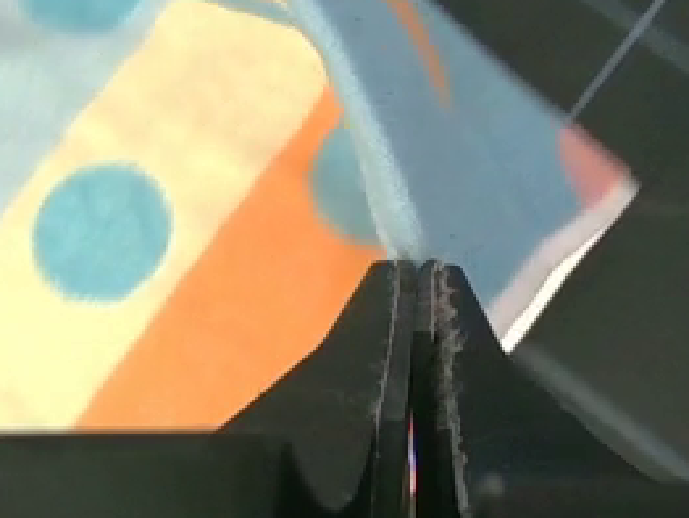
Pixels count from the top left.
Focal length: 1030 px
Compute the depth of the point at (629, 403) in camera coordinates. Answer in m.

0.318 meters

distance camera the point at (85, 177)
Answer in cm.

34.5 centimeters

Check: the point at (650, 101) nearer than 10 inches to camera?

No

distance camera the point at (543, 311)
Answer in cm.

32.4 centimeters

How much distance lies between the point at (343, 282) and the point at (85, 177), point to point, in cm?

9.2 centimeters

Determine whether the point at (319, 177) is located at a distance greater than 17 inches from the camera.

No

